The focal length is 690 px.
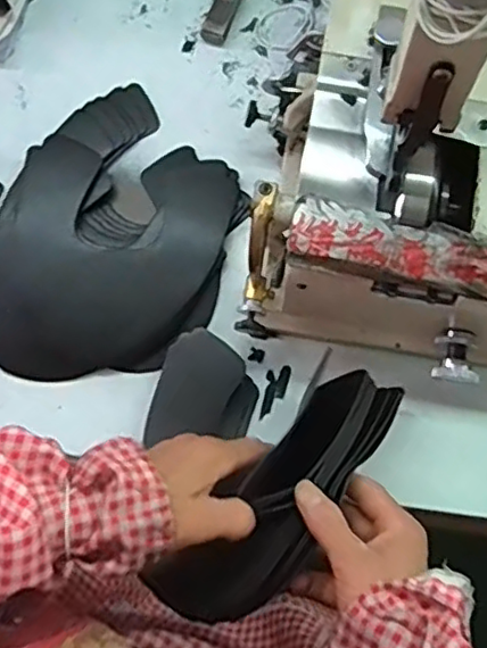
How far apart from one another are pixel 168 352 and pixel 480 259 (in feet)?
0.85

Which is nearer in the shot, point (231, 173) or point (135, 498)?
point (135, 498)

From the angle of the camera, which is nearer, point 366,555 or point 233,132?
point 366,555

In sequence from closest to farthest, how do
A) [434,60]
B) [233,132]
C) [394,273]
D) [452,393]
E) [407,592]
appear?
1. [434,60]
2. [407,592]
3. [394,273]
4. [452,393]
5. [233,132]

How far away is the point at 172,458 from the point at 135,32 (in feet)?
1.35

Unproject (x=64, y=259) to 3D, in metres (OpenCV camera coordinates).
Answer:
(-0.145, -0.055, 0.581)

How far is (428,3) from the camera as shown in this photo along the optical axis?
28.6 centimetres

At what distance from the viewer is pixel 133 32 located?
0.64m

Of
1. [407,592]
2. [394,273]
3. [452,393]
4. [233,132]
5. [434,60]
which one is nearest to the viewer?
[434,60]

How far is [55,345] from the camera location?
1.907ft

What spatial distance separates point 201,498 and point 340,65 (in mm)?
300

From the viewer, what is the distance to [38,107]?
62.4cm

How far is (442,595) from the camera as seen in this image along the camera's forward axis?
388 mm

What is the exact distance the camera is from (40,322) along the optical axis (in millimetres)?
581

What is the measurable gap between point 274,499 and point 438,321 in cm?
18.7

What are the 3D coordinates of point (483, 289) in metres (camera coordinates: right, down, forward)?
(0.158, -0.023, 0.440)

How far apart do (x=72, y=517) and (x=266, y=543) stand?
0.12 meters

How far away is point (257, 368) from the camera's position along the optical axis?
0.57 metres

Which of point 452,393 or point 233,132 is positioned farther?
point 233,132

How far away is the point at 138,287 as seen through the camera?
22.79 inches

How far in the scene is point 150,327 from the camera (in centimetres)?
57.3

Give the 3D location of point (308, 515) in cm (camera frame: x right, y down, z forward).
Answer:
(4.2, 11.8, 44.4)

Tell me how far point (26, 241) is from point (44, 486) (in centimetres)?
23.5
